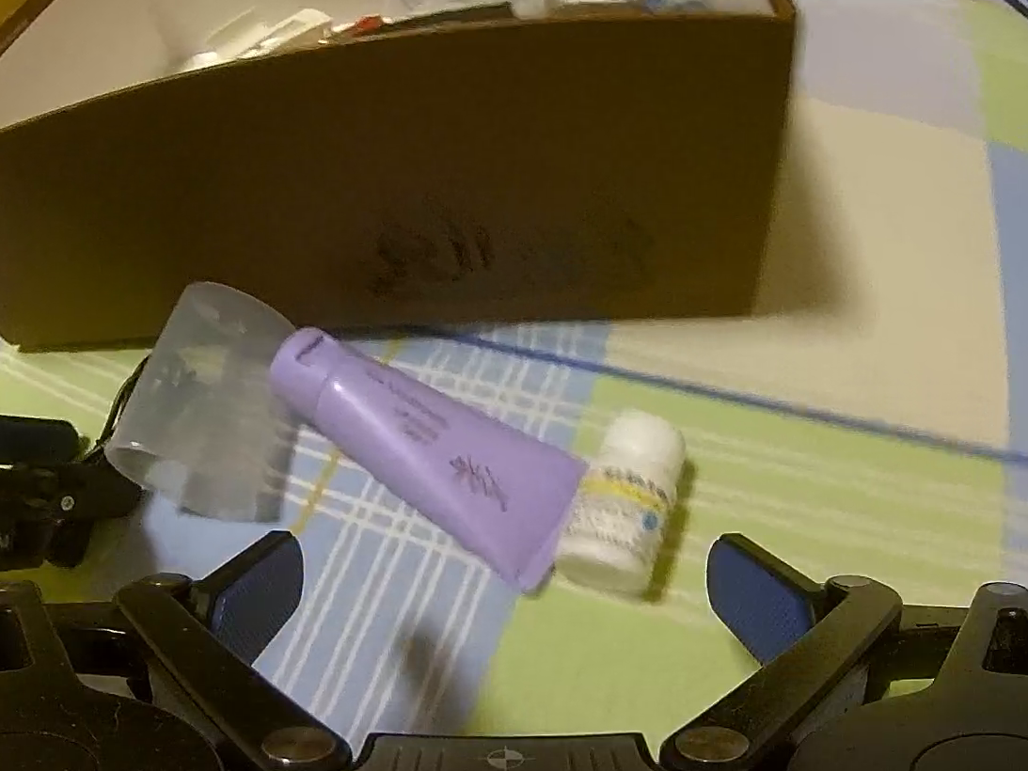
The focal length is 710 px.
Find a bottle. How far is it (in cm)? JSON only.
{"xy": [618, 518], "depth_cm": 18.1}
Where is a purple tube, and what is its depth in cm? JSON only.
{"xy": [498, 488], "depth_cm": 20.6}
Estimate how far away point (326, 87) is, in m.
0.167
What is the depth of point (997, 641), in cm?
7.1
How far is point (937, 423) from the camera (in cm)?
20.3
